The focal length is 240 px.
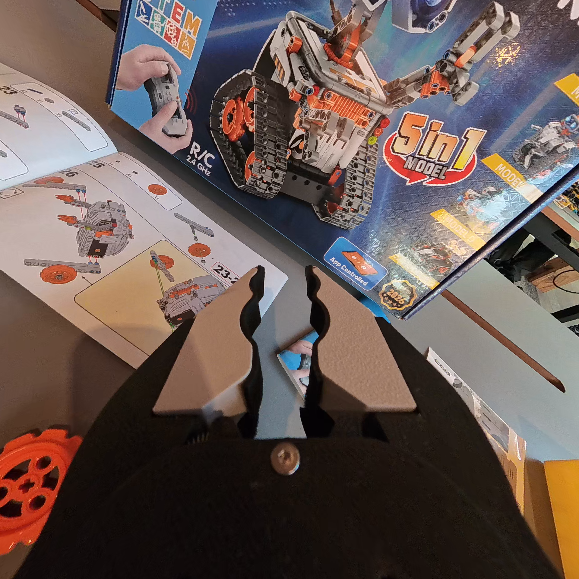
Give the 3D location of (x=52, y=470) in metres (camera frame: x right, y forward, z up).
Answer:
(-0.109, 0.112, -0.083)

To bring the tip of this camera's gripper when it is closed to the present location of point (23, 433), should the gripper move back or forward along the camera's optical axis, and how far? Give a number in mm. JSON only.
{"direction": "back", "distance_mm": 40}

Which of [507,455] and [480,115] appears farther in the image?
[507,455]

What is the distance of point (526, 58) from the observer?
140 mm

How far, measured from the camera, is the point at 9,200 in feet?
0.493

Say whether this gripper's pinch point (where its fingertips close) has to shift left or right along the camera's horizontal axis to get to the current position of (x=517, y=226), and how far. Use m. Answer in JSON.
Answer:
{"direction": "right", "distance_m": 0.166}

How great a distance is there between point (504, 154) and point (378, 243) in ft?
0.308

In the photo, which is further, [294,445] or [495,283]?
[495,283]

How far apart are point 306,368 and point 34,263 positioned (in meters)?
0.182

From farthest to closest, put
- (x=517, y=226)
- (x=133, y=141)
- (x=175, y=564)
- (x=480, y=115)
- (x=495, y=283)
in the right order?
1. (x=495, y=283)
2. (x=133, y=141)
3. (x=517, y=226)
4. (x=480, y=115)
5. (x=175, y=564)

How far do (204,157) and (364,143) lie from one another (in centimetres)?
12.8

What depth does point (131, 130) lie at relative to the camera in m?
0.233

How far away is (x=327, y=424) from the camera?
16.5cm

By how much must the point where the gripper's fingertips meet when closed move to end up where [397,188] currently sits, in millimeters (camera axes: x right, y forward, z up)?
(82, 27, 61)

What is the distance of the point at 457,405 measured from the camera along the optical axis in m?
0.064

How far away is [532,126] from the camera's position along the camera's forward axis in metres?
0.151

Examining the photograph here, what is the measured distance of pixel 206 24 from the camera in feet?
0.542

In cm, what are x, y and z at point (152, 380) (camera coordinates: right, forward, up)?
(-4.0, 7.0, -2.6)

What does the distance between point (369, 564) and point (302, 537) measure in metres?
0.011

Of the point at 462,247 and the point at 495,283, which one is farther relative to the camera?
the point at 495,283

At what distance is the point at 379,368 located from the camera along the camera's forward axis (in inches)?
2.91

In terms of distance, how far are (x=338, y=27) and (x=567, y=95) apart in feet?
0.463

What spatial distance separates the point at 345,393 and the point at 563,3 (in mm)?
230

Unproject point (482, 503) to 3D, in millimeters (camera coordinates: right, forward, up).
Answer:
(37, 47, -42)

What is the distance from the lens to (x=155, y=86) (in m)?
0.188

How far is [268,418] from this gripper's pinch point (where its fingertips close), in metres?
0.099

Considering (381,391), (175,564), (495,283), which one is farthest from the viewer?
(495,283)
